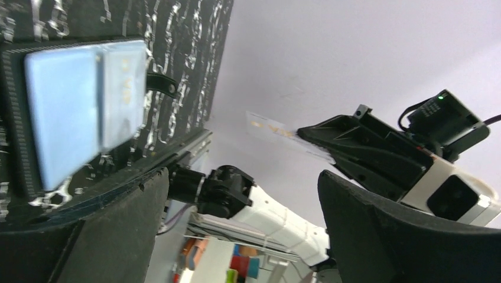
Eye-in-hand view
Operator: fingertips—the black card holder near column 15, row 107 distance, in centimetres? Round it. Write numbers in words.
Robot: Fourteen centimetres
